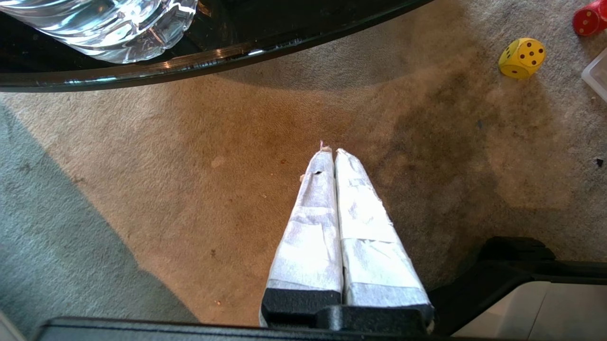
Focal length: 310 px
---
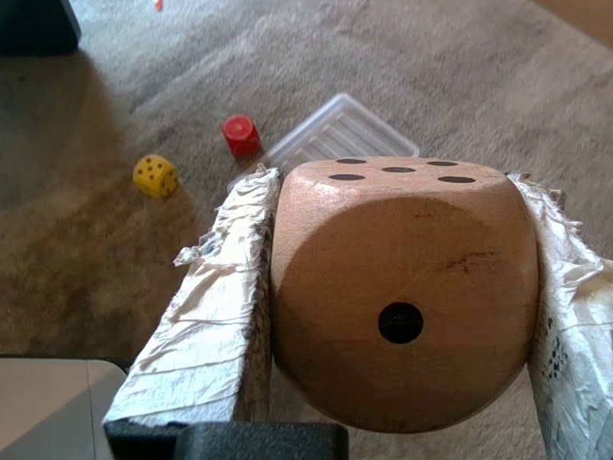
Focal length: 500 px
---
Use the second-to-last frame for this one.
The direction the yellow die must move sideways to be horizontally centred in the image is left.
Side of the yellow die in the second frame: left.
